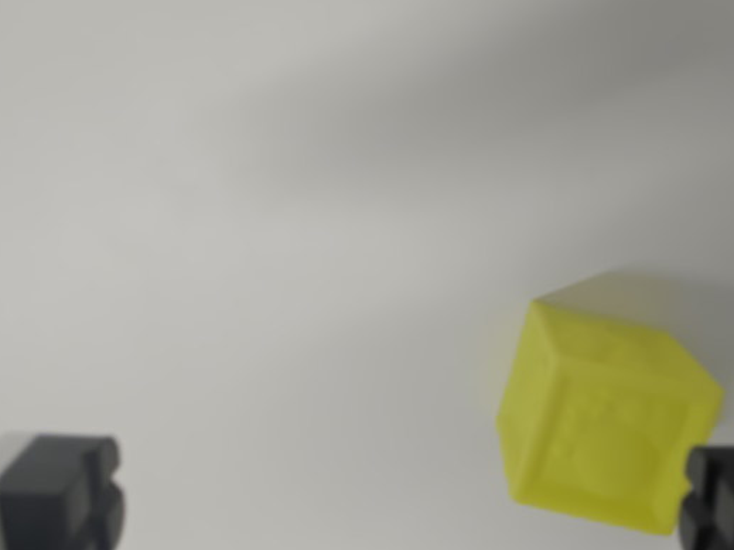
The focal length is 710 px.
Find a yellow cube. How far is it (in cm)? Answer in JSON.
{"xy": [610, 403], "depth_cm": 22.4}
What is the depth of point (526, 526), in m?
0.300
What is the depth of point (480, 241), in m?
0.266
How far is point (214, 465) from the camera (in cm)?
29.5
